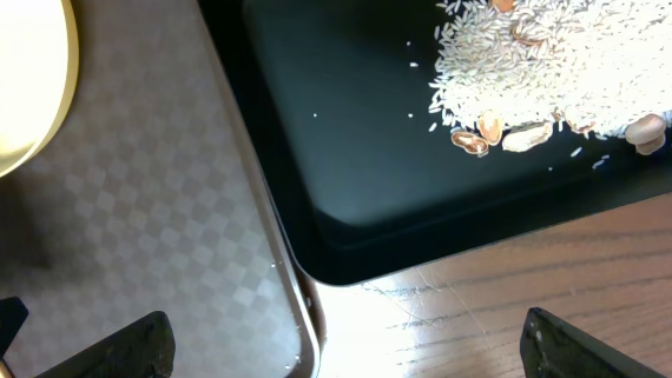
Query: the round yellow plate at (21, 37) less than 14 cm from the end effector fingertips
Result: No
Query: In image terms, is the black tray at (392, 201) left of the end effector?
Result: No
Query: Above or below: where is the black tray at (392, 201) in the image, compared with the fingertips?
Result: Above
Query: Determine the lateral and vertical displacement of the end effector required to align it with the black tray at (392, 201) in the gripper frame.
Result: 3.1 cm to the right / 2.5 cm down
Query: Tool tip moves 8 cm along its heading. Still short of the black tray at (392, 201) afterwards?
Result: Yes
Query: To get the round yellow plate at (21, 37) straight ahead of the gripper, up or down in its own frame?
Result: Up
